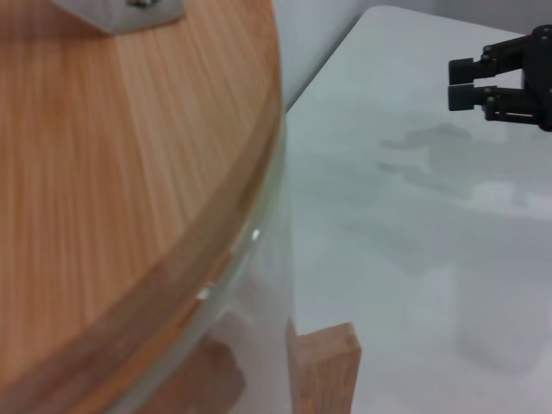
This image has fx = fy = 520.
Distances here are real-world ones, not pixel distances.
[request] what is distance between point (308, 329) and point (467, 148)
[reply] about 8.9 in
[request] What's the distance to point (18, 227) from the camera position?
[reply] about 2.5 in
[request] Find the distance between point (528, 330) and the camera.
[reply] about 14.3 in
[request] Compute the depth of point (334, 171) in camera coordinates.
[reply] about 18.4 in
